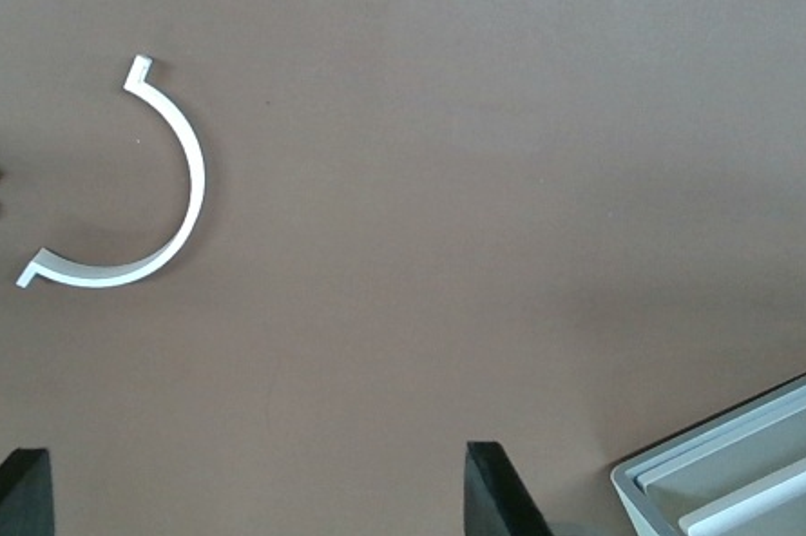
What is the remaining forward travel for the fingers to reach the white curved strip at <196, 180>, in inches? Around 14.3 in.
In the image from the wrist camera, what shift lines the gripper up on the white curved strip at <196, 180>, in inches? 2.8 in left; 1.7 in up.
